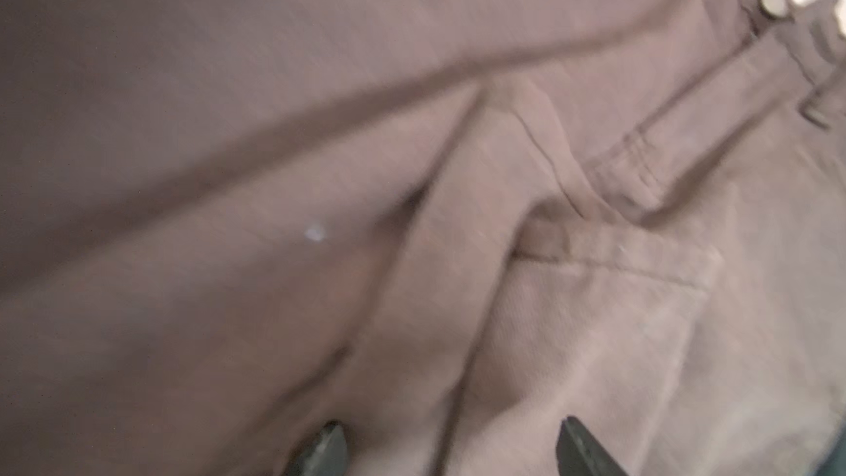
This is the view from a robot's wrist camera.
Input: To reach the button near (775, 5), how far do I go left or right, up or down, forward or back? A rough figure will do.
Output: 19 cm to the right, 12 cm up and 16 cm forward
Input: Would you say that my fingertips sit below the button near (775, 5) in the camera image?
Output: yes
